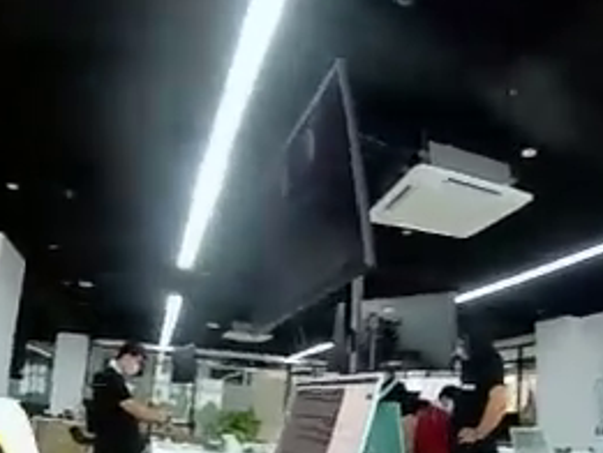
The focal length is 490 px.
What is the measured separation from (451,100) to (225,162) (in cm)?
151.4

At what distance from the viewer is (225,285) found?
19.235 ft

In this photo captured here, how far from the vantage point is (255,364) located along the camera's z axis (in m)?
5.402

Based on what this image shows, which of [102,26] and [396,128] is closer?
[102,26]

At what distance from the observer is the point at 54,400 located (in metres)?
5.036

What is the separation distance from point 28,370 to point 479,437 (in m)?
5.291

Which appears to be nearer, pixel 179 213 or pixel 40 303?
pixel 179 213

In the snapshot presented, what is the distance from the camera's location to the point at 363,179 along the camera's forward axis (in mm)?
721

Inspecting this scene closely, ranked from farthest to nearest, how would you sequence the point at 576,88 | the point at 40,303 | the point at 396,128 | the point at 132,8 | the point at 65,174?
the point at 40,303
the point at 65,174
the point at 396,128
the point at 576,88
the point at 132,8

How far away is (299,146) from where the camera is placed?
0.934 meters

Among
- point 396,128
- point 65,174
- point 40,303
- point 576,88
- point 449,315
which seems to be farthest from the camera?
point 40,303

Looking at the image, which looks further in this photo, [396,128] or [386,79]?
[396,128]

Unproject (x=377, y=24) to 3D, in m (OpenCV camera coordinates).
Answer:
(0.430, -1.117, 2.481)

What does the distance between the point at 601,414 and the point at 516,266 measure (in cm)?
207.5

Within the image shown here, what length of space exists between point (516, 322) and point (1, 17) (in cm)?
632.3

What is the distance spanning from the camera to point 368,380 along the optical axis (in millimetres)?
780

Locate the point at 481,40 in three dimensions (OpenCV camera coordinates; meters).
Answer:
(1.010, -1.084, 2.473)

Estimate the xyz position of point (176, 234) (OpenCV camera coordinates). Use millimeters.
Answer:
(-1262, 62, 4861)

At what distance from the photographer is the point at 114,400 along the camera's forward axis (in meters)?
3.401

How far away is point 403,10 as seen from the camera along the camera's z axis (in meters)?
2.372

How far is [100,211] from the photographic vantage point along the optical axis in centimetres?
437.6

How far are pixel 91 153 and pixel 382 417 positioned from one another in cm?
291.7

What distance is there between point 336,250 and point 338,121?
0.682 feet
